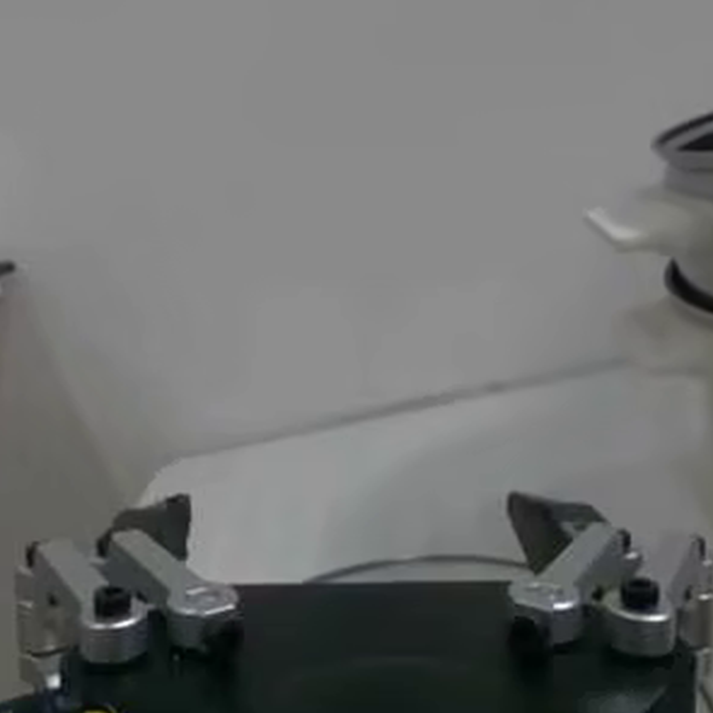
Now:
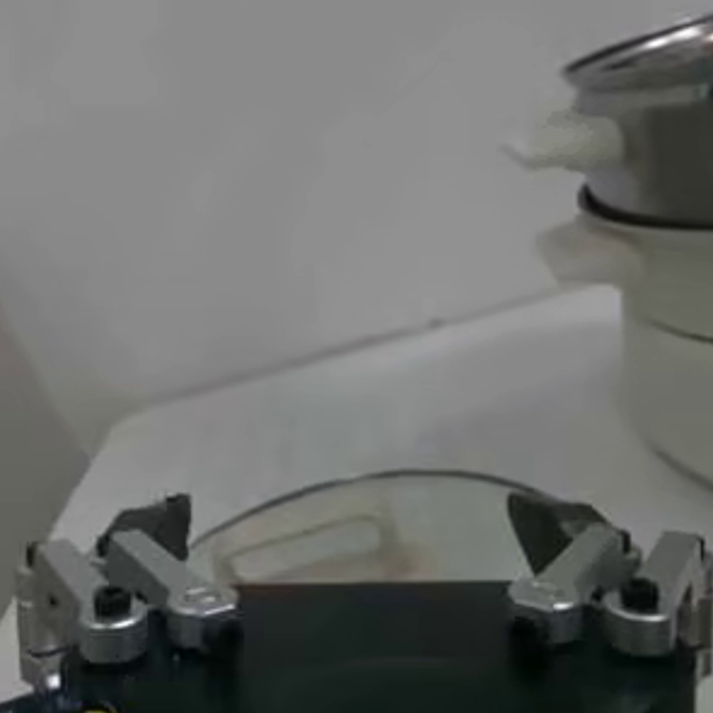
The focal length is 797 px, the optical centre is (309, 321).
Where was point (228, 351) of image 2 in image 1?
[276, 403]
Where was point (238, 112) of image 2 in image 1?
[299, 161]
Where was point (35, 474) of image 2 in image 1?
[73, 517]
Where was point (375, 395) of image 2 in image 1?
[429, 462]
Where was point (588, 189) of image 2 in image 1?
[677, 268]
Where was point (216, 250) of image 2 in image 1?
[269, 299]
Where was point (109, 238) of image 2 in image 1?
[162, 282]
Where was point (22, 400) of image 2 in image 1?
[66, 440]
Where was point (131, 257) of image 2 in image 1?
[183, 302]
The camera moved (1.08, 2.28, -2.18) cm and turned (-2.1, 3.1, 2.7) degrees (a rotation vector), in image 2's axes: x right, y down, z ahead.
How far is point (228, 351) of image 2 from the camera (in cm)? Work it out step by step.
Same point in image 1: (276, 403)
Lens distortion: small
Without the rotation = (276, 403) rotated by (2.1, -3.1, -2.7) degrees = (236, 376)
Shift in y = 376 - 351 = 25 px
Pixels from centre = 376 - 321 = 55 px
Depth = (focal length · move down - pixels from centre · move ahead) / shift = (797 · 2.28 - 55 · (-2.18)) / 25 = (1817.16 - (-119.9)) / 25 = 1937.06 / 25 = 77.5 cm
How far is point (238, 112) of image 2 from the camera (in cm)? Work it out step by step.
Same point in image 1: (299, 161)
Lens distortion: small
Without the rotation = (299, 161) rotated by (2.1, -3.1, -2.7) degrees = (247, 132)
Shift in y = 132 - 112 = 20 px
Pixels from centre = 132 - 321 = -189 px
Depth = (focal length · move down - pixels from centre · move ahead) / shift = (797 · 2.28 - (-189) · (-2.18)) / 20 = (1817.16 - 412.02) / 20 = 1405.14 / 20 = 70.3 cm
